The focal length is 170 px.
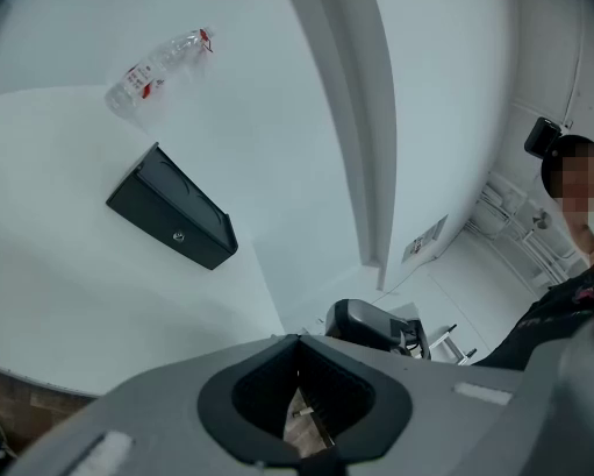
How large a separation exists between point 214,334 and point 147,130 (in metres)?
0.576

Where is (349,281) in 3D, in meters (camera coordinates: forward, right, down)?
(1.578, 0.493, 0.400)

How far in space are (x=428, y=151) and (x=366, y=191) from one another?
36.7cm

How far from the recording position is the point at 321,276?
1.328 metres

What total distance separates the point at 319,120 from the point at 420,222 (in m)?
0.975

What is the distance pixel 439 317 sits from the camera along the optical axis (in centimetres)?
156.1

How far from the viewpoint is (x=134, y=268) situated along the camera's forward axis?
183 millimetres

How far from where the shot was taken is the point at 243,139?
0.527m

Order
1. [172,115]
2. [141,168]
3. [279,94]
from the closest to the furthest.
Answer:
[141,168], [172,115], [279,94]

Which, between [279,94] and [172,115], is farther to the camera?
[279,94]

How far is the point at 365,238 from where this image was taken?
121.9cm

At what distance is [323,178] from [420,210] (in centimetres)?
68.2

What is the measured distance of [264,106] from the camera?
0.485 meters

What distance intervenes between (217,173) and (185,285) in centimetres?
43.7

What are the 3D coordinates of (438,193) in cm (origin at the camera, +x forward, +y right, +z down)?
(95.4, 91.4, -30.1)

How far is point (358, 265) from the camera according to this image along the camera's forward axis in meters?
1.456

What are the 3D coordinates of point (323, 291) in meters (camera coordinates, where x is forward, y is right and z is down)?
(1.513, 0.242, 0.478)

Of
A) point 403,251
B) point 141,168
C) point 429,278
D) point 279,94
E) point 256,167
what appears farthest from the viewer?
point 429,278

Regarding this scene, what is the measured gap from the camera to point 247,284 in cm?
49.9

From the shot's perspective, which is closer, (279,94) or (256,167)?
(279,94)

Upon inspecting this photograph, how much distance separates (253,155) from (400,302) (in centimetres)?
211.8

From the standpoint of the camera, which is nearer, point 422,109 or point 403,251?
point 422,109

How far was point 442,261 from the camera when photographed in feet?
5.972
